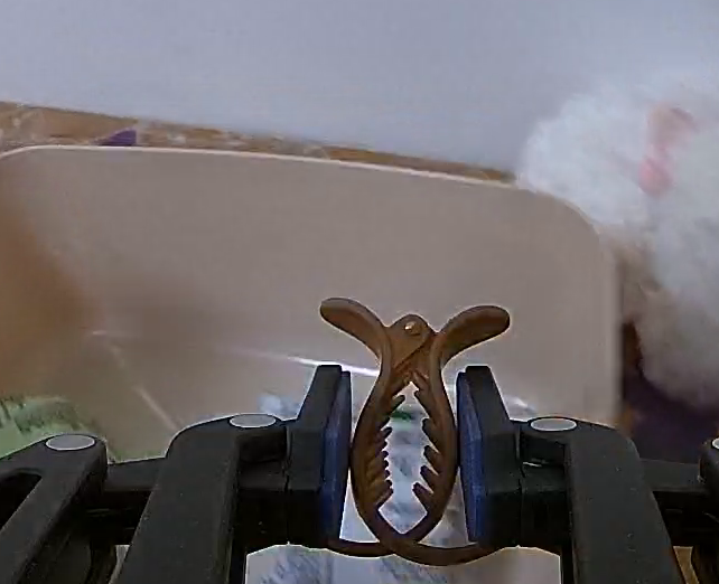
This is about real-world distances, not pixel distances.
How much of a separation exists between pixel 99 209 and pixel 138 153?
0.045 metres

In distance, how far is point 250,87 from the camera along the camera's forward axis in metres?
0.540

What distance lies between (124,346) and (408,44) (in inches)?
9.09

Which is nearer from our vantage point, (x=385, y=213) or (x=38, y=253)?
(x=385, y=213)

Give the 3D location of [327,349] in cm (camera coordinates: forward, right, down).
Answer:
(40.2, -1.5, 2.8)

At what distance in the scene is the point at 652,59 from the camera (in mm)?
415

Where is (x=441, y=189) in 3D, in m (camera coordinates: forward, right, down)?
(0.323, 0.032, -0.039)

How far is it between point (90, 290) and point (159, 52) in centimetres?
20.2

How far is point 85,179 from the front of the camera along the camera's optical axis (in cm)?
38.2

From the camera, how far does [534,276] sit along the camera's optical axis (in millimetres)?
328

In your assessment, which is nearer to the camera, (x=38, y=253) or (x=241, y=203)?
(x=241, y=203)

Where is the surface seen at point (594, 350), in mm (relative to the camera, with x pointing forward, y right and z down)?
(286, 81, 21)

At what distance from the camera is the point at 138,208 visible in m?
0.384

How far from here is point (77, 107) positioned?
0.620m

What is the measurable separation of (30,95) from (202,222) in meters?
0.344

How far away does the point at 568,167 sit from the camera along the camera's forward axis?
38.1 cm

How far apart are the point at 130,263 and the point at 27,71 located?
298mm

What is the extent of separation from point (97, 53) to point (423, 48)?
0.822 ft

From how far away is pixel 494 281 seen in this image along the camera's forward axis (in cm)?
34.0

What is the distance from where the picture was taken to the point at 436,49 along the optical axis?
464 millimetres
